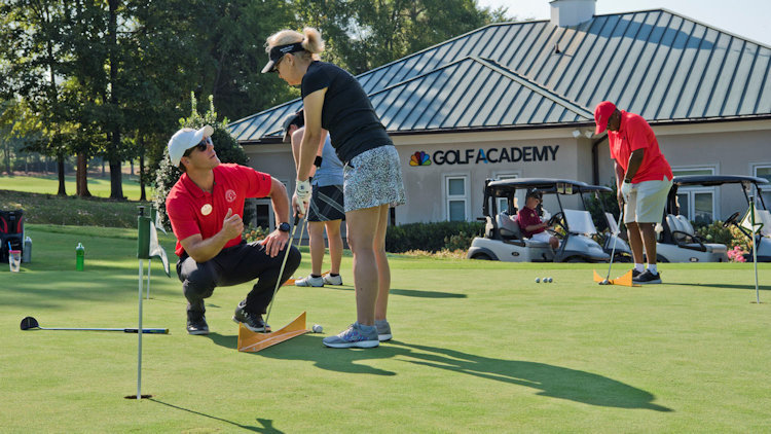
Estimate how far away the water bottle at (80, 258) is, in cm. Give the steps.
Edge pixels: (80, 242), (80, 271)
Actual size: about 38.6 cm
Apparent size = 271 - 242 = 29 px
Focal length: about 830 px
Distance from the camera = focal length * actual size / apparent size = 830 * 38.6 / 29 = 1104.8 cm
